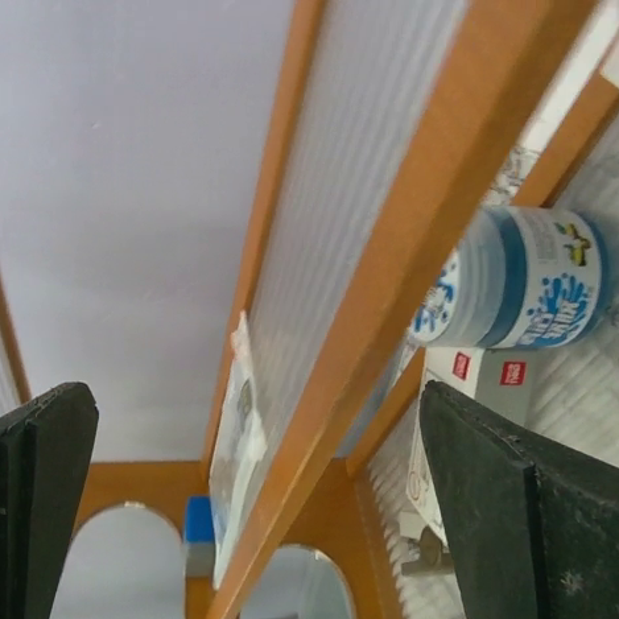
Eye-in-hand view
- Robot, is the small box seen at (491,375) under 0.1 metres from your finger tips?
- no
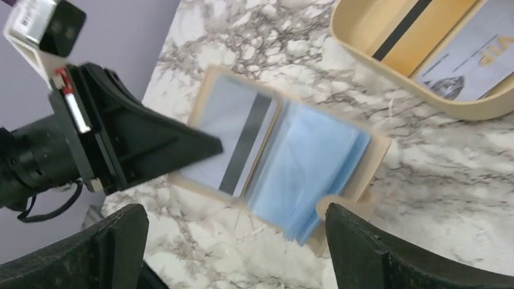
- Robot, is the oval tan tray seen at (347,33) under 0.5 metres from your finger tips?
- yes
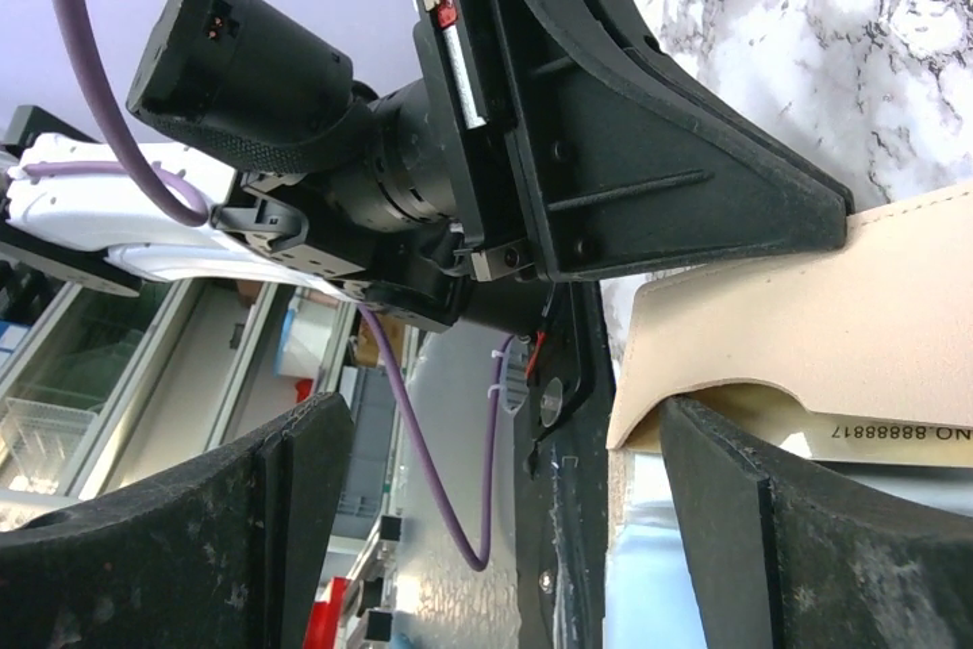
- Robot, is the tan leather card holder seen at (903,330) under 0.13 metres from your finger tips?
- yes
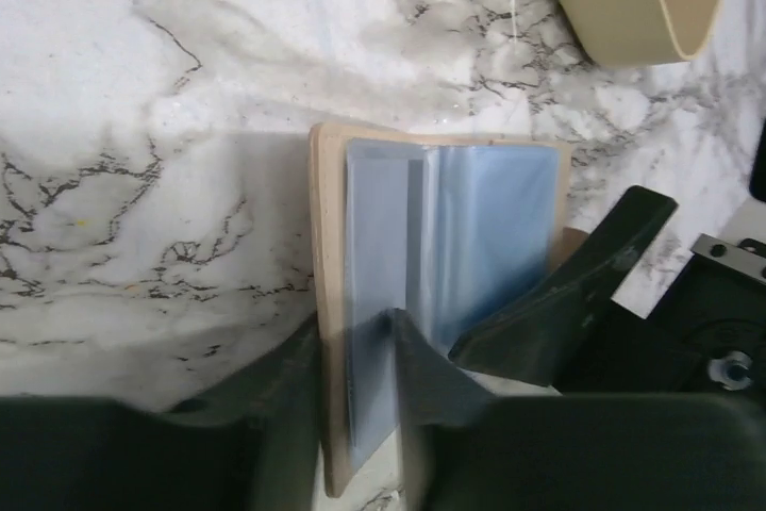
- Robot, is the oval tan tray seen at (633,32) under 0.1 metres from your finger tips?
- no
